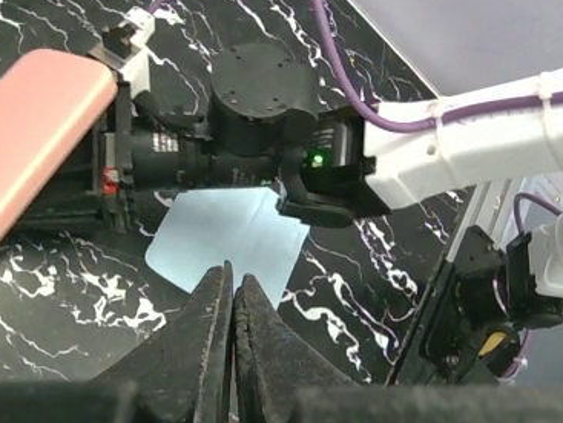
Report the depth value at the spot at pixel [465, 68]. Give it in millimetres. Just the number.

827

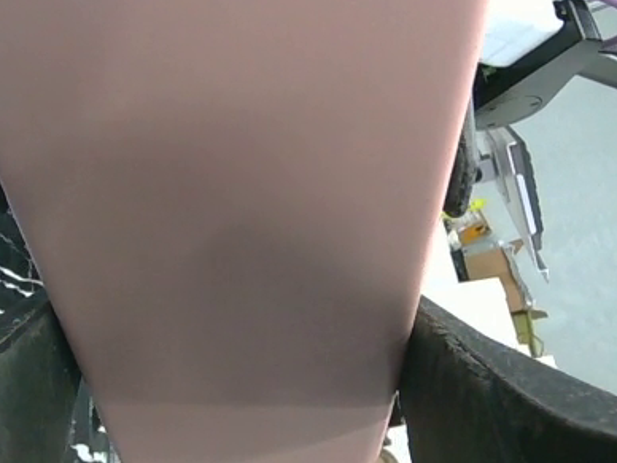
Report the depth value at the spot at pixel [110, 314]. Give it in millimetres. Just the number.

114

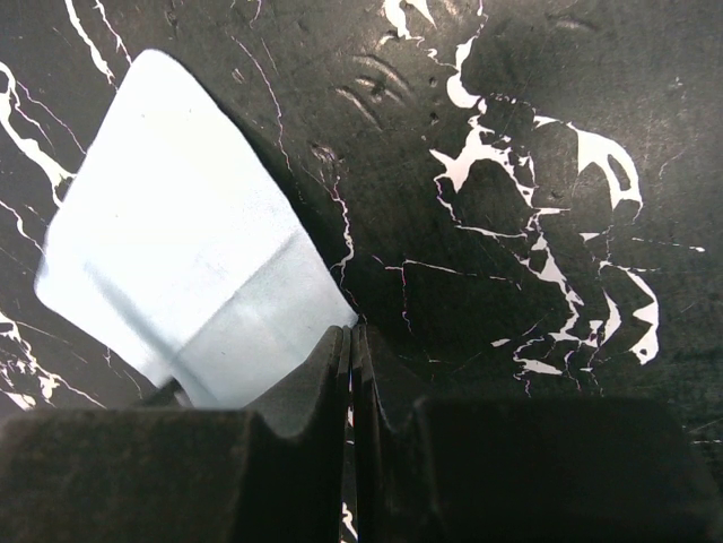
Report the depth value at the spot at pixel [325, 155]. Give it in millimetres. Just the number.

141

